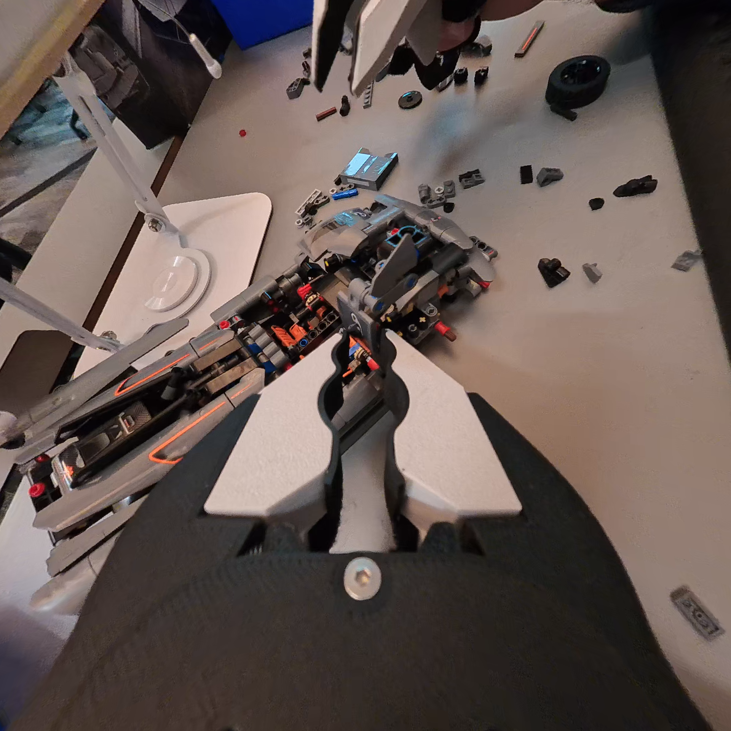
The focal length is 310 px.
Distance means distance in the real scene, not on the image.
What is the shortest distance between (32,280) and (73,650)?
0.519m

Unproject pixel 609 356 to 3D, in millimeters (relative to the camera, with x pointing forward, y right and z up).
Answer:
(182, 145, 5)

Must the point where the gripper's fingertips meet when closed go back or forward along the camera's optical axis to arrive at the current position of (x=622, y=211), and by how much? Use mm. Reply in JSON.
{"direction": "forward", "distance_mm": 61}

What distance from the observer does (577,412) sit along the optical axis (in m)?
0.176

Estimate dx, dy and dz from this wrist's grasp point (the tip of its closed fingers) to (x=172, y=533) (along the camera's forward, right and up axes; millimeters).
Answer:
(-93, -37, -48)

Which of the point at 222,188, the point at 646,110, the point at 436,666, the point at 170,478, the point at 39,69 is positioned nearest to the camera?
the point at 436,666

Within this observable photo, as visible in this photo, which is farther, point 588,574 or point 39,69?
point 39,69

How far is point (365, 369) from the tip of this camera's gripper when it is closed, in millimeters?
28

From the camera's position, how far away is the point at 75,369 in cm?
29.5

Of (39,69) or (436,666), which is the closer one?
(436,666)

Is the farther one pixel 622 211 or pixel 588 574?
pixel 622 211

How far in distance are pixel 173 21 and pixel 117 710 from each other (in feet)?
2.001

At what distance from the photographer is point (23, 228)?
197.9 cm

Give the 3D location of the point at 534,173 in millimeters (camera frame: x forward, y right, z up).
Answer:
(242, 134, 152)

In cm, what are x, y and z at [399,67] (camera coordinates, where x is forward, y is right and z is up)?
(23.8, 2.7, 23.1)

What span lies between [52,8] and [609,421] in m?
0.383

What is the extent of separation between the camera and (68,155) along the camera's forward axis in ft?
7.194

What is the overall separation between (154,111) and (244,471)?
1.725ft

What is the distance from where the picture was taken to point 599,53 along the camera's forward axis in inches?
10.56

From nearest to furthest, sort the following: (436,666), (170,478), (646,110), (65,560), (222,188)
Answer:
(436,666), (170,478), (65,560), (646,110), (222,188)

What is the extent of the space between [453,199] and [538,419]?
18.8 cm

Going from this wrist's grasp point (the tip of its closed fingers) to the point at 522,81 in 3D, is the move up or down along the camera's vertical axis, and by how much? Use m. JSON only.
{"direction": "up", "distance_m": 0.245}

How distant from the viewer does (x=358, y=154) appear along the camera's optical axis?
29.4 cm

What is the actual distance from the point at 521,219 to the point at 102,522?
30.7 centimetres

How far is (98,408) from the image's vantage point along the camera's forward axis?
0.481 feet

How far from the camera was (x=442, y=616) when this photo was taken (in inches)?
1.77

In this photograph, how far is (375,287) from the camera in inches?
5.31
